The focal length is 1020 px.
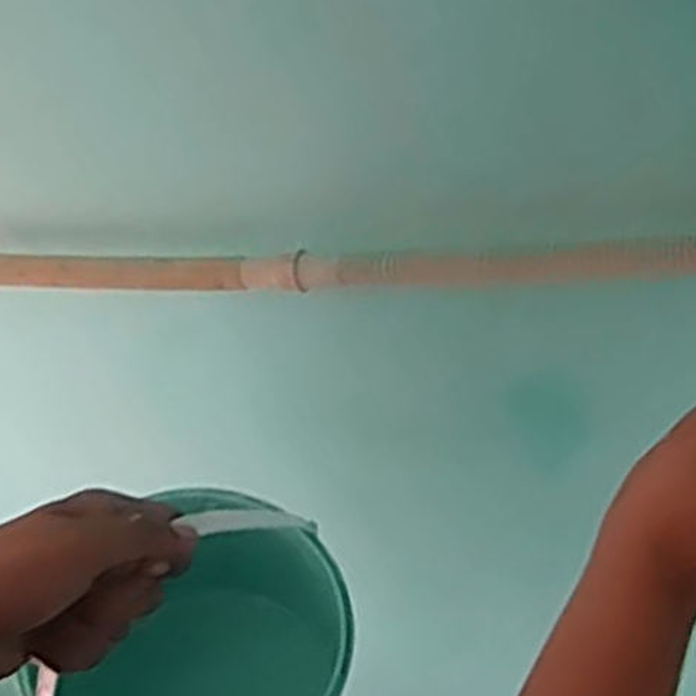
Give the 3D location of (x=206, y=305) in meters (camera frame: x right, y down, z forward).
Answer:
(-0.141, -0.043, 1.062)

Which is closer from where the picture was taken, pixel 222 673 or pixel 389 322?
pixel 222 673

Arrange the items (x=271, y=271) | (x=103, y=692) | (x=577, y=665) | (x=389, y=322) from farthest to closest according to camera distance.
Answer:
(x=389, y=322) → (x=103, y=692) → (x=271, y=271) → (x=577, y=665)

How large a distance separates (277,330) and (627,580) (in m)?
0.769

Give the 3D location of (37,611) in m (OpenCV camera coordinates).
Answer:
(-0.129, 0.111, 0.450)

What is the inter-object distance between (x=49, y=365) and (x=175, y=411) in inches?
5.27

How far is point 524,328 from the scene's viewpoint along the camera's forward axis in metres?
0.999

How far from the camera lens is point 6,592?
44.0cm

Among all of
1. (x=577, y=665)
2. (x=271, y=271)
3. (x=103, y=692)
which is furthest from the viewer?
(x=103, y=692)

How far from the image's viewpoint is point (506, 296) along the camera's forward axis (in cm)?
98.7

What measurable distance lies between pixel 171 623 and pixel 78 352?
33.9 cm

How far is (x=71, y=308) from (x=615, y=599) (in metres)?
0.838

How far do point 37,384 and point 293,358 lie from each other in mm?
261

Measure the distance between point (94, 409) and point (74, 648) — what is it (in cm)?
63.5

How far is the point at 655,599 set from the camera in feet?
1.022

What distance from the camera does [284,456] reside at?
107.4 cm

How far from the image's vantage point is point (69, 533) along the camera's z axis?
0.448 m

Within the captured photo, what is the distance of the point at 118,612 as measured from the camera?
482 millimetres

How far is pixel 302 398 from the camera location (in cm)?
105.7

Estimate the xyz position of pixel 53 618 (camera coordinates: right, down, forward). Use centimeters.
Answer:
(-12.4, 11.6, 45.7)

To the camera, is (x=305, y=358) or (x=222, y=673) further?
(x=305, y=358)

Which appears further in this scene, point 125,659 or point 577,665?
point 125,659

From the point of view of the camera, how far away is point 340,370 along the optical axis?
1.047m
